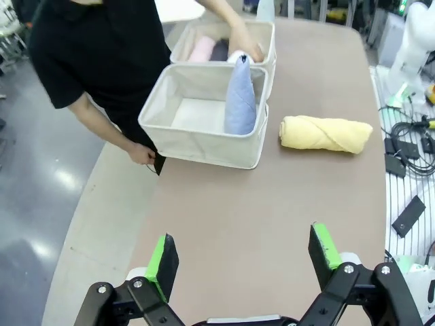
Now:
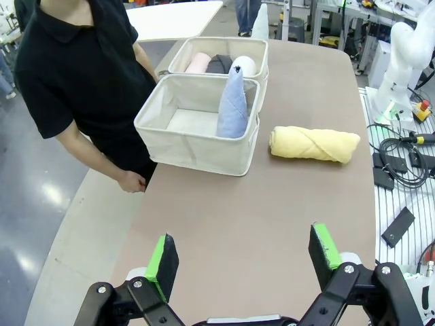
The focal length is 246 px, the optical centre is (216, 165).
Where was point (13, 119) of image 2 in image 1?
[19, 109]
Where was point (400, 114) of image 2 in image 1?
[412, 96]
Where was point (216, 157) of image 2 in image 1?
[225, 152]
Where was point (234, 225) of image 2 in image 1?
[244, 220]
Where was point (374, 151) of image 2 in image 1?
[386, 136]
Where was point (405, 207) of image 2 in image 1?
[416, 196]
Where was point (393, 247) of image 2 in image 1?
[403, 237]
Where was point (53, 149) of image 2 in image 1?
[62, 137]
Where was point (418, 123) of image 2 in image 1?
[430, 106]
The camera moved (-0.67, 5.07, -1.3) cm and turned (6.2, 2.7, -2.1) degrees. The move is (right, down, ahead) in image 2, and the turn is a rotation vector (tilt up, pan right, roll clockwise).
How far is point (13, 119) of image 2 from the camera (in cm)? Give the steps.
In image 1: (19, 109)
Lens distortion: too large to triangulate
Depth by eye ≈ 242.5 cm
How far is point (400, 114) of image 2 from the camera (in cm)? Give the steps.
In image 1: (412, 96)
Lens distortion: too large to triangulate
Depth by eye ≈ 82.3 cm
